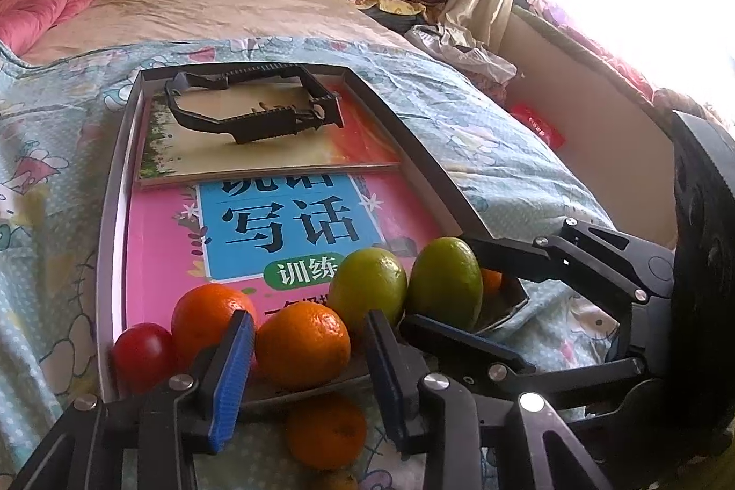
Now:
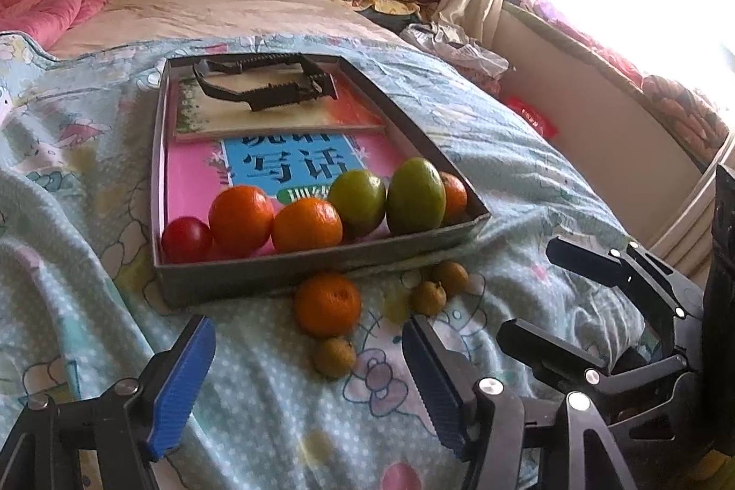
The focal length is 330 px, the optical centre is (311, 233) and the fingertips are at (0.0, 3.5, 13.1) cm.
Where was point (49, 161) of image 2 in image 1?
out of view
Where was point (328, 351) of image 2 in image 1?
out of view
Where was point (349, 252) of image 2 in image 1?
[356, 381]
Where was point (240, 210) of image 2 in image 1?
[211, 324]
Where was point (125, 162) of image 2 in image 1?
[75, 220]
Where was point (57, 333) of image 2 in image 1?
[11, 459]
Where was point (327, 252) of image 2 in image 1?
[328, 388]
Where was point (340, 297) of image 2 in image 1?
[342, 434]
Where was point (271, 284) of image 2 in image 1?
[256, 411]
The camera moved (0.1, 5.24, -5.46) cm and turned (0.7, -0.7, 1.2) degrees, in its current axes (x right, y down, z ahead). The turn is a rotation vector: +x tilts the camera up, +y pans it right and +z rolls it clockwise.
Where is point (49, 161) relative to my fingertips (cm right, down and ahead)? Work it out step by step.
Match in image 1: out of view, so can't triangulate
Depth ≈ 21.6 cm
Right of the camera ≈ -22.9 cm
Down from the camera ≈ -6.2 cm
Offset = (right, down, depth) - fingertips = (-22.9, -6.2, 21.6) - (0.0, 3.5, 13.1) = (-22.9, -9.7, 8.5) cm
Between the fingers? no
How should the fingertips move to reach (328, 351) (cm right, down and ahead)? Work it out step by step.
Match in image 1: out of view, so can't triangulate
Depth ≈ 16.6 cm
Right of the camera ≈ 0.9 cm
Down from the camera ≈ 6.2 cm
Offset = (right, down, depth) - fingertips = (0.9, 6.2, 16.6) - (0.0, 3.5, 13.1) = (0.9, 2.7, 3.5) cm
Between the fingers? no
